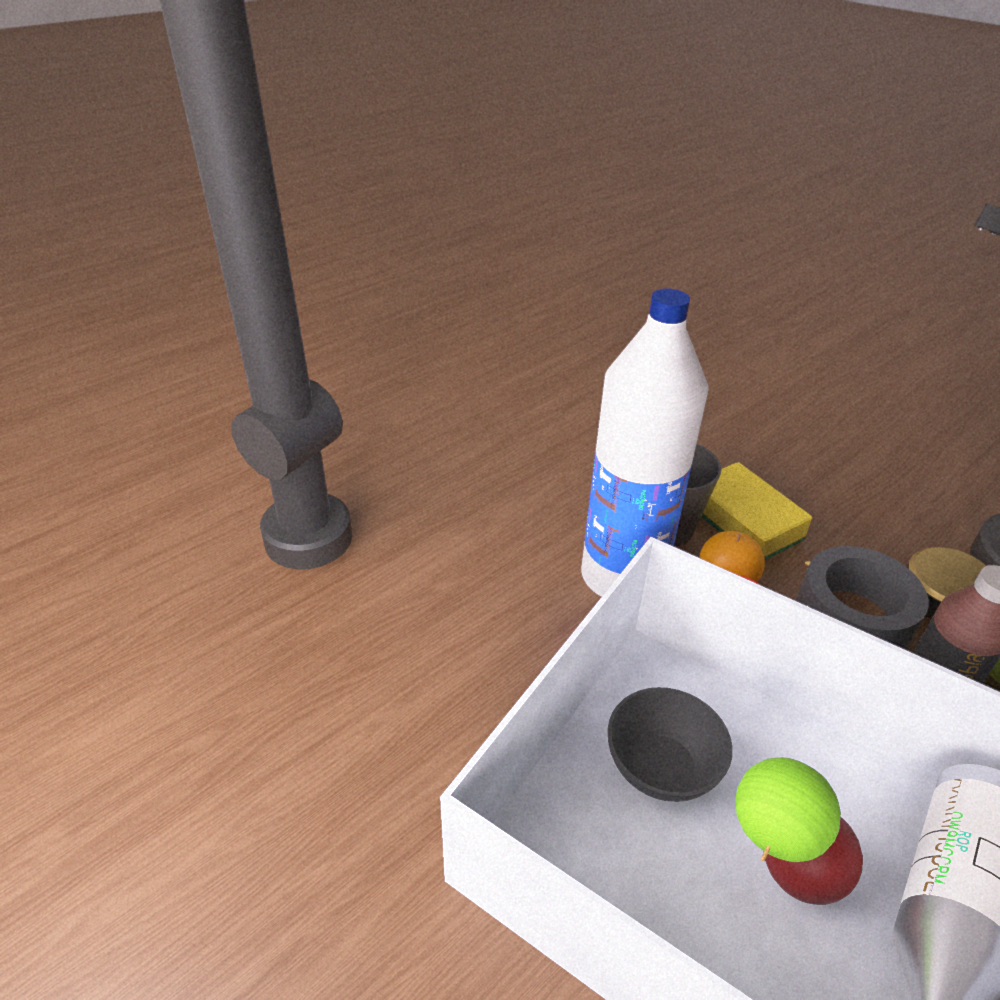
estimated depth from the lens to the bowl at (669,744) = 672 mm
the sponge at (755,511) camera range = 859 mm
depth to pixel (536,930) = 538 mm
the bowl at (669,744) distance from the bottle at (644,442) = 255 mm
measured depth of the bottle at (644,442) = 673 mm
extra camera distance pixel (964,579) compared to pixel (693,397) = 132 mm
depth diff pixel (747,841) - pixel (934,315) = -677 mm
